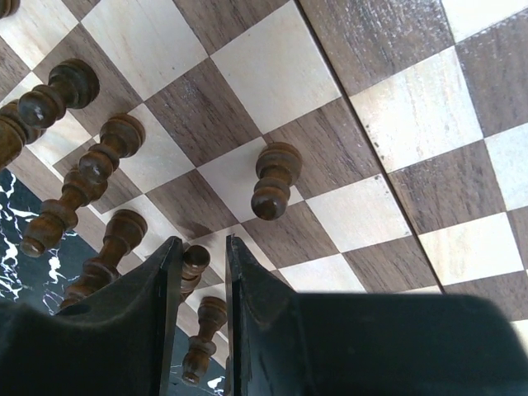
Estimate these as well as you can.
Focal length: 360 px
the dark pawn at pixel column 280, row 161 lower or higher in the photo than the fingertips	higher
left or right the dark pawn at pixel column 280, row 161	right
